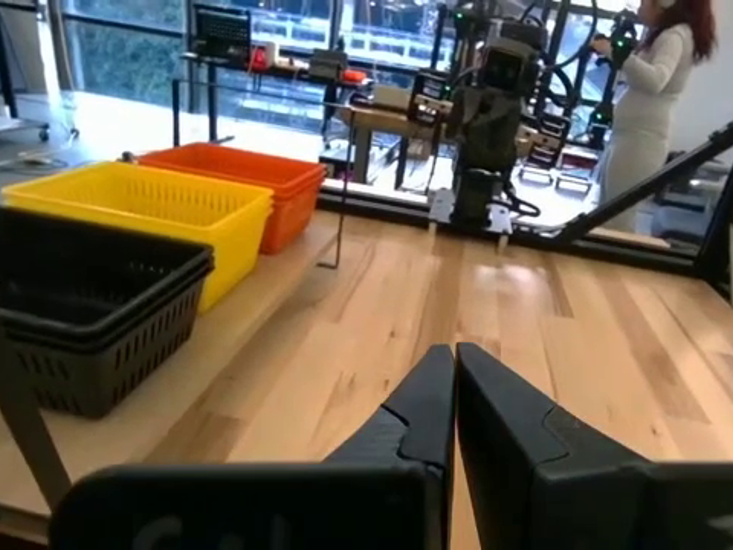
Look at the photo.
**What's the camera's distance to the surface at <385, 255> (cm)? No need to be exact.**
65

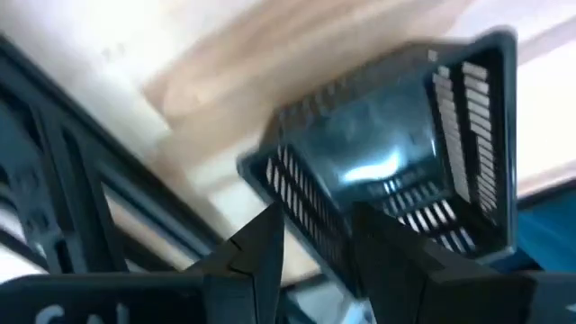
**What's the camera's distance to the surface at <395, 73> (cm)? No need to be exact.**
12

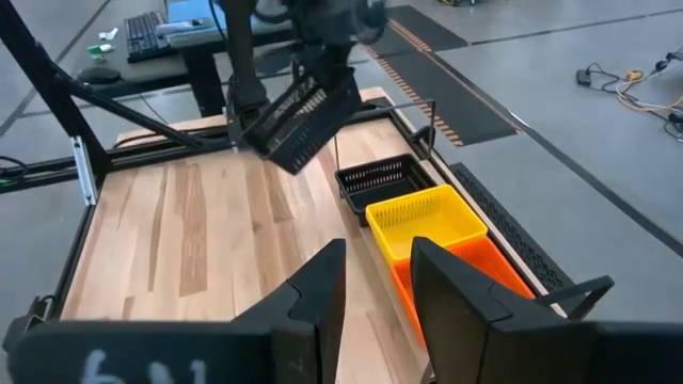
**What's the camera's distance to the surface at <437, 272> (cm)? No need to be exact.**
8

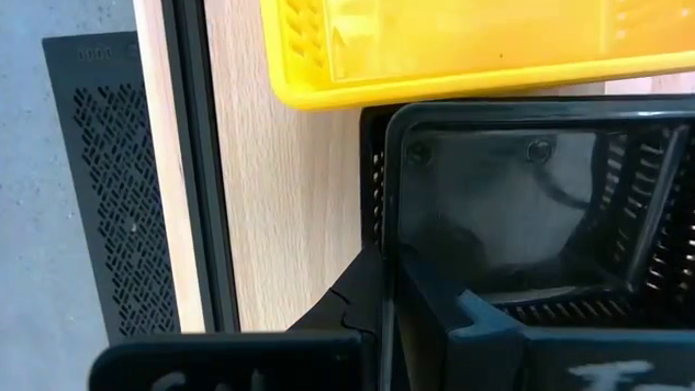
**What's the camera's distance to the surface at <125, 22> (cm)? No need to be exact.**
103

